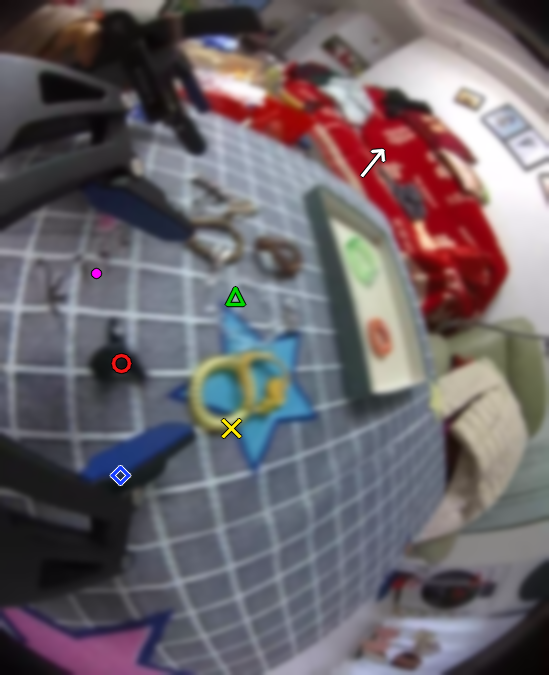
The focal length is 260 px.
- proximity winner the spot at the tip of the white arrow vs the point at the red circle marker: point at the red circle marker
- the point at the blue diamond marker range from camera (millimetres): 60
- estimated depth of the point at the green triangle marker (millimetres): 220
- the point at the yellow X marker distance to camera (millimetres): 176
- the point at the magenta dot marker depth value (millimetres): 151
